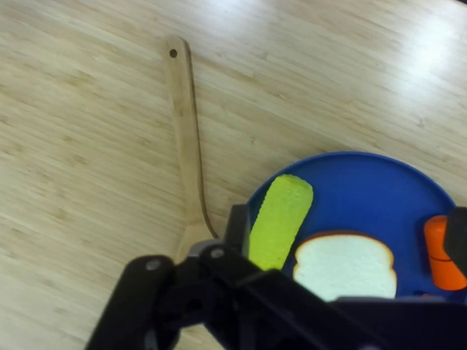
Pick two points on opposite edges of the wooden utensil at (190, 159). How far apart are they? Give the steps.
Physical span ≈ 20.8 cm
Opposite edges: (182, 39), (196, 242)
Span in pixels = √((196 − 182)² + (242 − 39)²) = 203 px
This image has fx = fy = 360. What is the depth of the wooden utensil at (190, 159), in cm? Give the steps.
Distance from the camera = focal length × physical span ÷ span in pixels = 360 × 20.8 ÷ 203 = 36.9 cm
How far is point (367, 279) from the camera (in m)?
0.371
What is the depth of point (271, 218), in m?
0.342
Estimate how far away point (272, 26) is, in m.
0.333
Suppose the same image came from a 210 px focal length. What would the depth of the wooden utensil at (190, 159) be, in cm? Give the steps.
Distance from the camera = focal length × physical span ÷ span in pixels = 210 × 20.8 ÷ 203 = 21.5 cm
